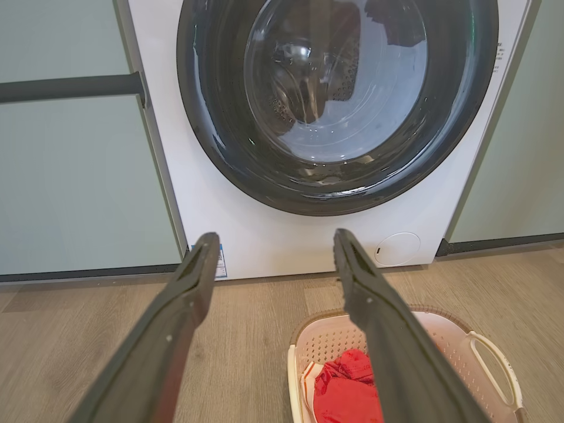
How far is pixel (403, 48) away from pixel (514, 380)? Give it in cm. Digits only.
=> 50.0
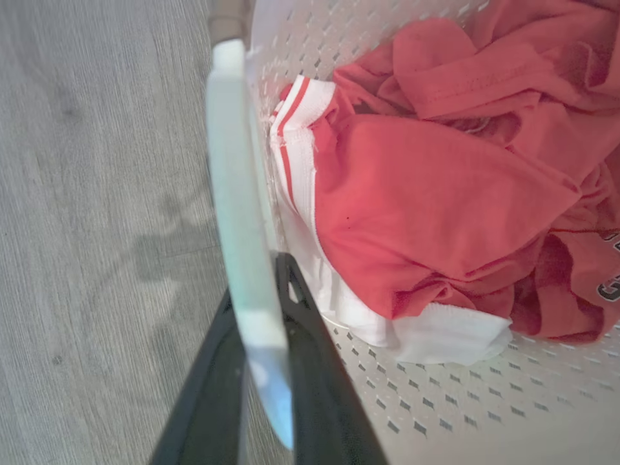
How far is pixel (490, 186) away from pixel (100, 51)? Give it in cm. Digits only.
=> 36.7
